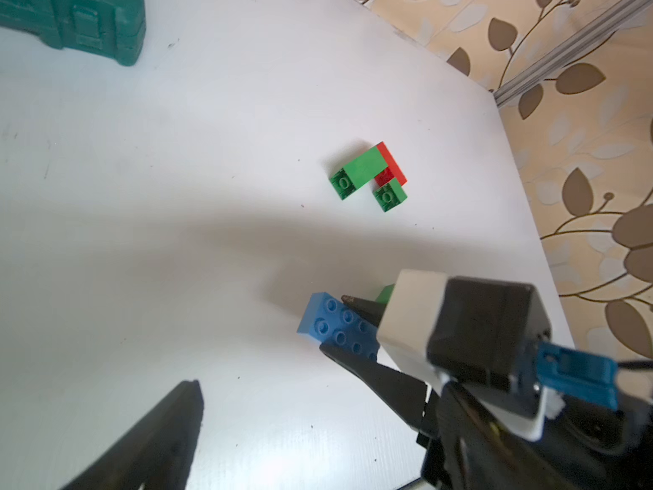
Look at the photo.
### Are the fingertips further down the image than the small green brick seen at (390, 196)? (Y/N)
Y.

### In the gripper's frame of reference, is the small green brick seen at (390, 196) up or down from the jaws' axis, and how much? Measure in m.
0.036m down.

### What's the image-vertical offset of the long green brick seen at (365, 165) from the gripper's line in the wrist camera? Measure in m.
0.003m up.

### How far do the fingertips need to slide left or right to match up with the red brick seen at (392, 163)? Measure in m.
0.097m right.

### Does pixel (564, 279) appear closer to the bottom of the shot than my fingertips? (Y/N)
N.

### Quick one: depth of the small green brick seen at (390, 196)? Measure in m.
About 0.375m.

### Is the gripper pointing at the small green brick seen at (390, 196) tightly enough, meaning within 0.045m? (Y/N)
N.

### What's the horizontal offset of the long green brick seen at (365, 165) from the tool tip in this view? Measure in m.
0.055m right.

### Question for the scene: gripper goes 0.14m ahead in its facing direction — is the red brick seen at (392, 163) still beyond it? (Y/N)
Y.

